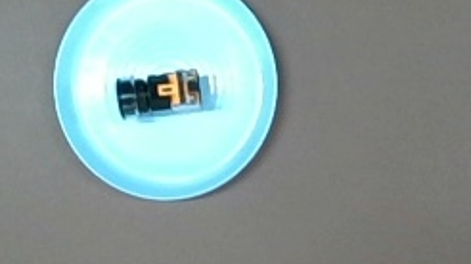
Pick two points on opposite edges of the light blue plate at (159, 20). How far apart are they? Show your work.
Real size ~ 18.3 cm
Edge pixels: (54, 86), (276, 86)
Apparent size = 276 - 54 = 222 px
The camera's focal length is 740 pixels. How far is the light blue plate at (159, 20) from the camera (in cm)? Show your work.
Distance = focal length * real size / apparent size = 740 * 18.3 / 222 = 61.0 cm
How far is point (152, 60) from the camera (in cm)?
61.1
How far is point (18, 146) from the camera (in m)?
0.636
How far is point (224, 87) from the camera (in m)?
0.609
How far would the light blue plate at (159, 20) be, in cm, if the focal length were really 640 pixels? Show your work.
Distance = focal length * real size / apparent size = 640 * 18.3 / 222 = 52.8 cm
